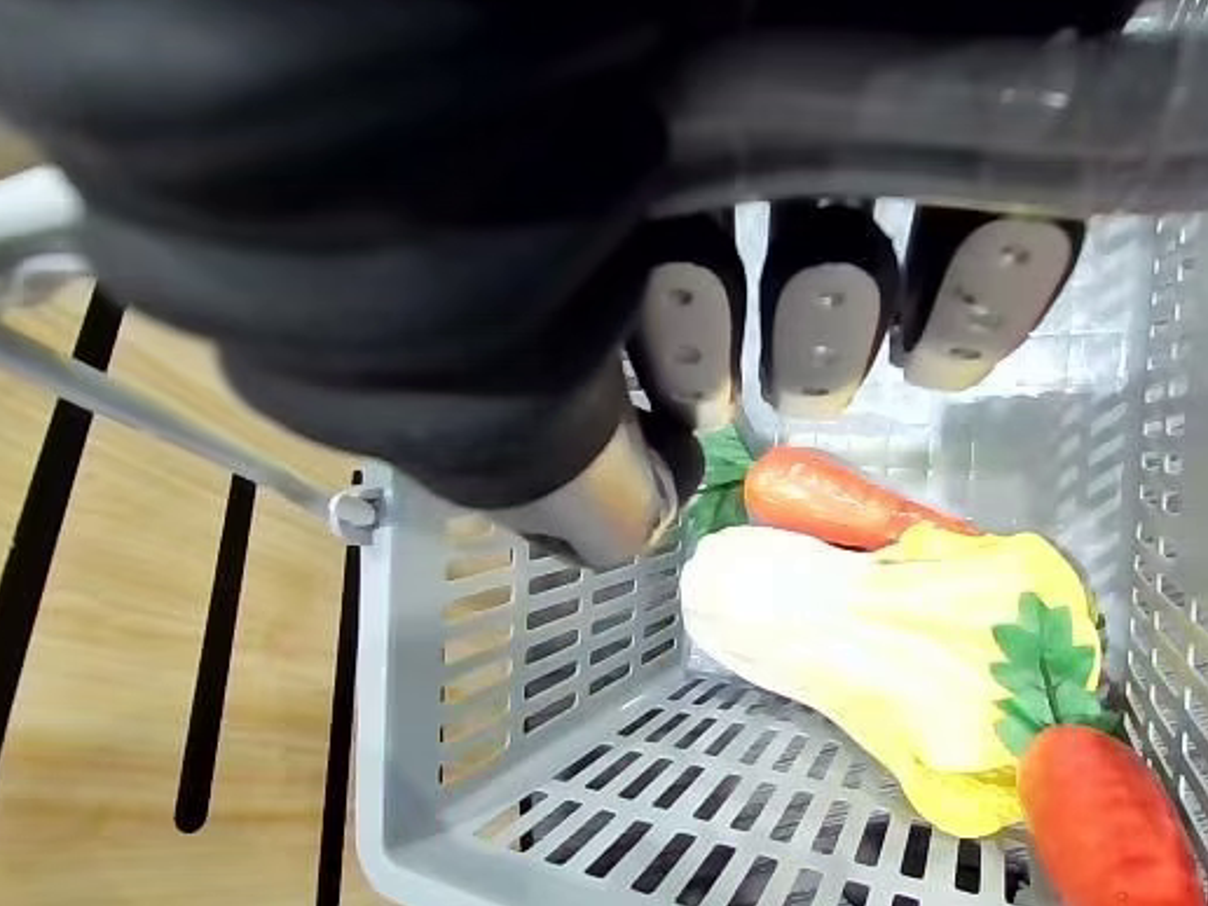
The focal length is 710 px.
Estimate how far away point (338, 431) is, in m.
0.069
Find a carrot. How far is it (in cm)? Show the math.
Position in the image: (783, 476)
Edge pixels: (850, 545), (868, 479)
Size in pixels = sqrt((868 - 850)^2 + (545 - 479)^2) = 68 px
Actual size: about 3.1 cm
Distance = focal length * actual size / size in pixels = 710 * 3.1 / 68 = 32.4 cm
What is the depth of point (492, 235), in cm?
5.4
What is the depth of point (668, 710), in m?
0.324
